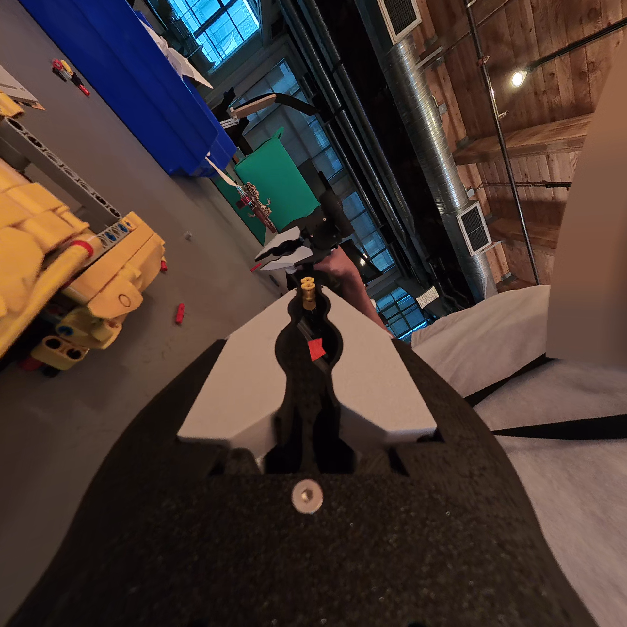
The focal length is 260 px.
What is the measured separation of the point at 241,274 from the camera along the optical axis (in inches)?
16.89

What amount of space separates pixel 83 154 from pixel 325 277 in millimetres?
385

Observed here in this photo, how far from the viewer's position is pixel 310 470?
0.698ft

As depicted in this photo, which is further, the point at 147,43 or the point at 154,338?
the point at 147,43

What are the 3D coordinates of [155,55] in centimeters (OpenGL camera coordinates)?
(-20.1, 32.8, -33.4)

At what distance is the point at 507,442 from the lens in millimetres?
250

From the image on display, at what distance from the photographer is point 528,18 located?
2305 millimetres

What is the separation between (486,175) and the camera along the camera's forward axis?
3.823 meters

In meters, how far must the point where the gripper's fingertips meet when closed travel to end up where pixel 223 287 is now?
0.216

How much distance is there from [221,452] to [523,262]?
17.707 feet

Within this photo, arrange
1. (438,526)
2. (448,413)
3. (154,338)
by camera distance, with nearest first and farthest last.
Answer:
(438,526)
(448,413)
(154,338)

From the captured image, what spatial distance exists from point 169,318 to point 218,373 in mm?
153

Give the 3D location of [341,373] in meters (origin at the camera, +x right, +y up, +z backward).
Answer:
(0.009, -0.019, -0.081)

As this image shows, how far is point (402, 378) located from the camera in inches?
3.13

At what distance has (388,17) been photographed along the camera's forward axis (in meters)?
2.541

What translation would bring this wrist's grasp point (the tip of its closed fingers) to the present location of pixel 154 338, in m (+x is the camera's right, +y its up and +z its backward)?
(-0.110, -0.031, -0.029)

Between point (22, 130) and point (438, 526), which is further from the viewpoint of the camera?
point (22, 130)

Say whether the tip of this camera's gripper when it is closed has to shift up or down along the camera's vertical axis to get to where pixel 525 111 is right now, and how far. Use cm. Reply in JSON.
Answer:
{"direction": "up", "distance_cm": 214.4}

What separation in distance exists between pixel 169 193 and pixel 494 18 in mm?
3953

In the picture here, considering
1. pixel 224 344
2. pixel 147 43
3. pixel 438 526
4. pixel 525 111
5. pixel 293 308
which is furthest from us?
pixel 525 111

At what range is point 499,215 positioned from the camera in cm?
405.9

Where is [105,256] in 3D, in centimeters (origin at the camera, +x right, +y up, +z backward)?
(-9.3, 2.6, -11.8)

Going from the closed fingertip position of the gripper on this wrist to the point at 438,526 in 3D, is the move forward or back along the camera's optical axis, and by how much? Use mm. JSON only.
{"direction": "back", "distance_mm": 107}

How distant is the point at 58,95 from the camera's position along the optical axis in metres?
0.260

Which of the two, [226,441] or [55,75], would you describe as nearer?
[226,441]

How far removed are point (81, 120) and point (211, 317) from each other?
0.798 feet

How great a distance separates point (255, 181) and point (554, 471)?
1413 millimetres
